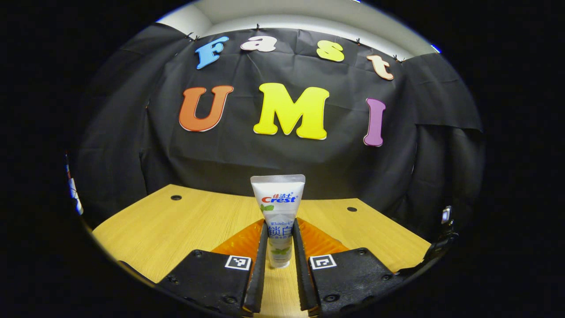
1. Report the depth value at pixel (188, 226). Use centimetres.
32.3
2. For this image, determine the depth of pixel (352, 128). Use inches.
24.2
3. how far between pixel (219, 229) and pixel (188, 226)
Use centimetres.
10.3
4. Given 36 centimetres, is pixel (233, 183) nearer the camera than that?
No
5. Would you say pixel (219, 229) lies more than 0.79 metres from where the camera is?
No
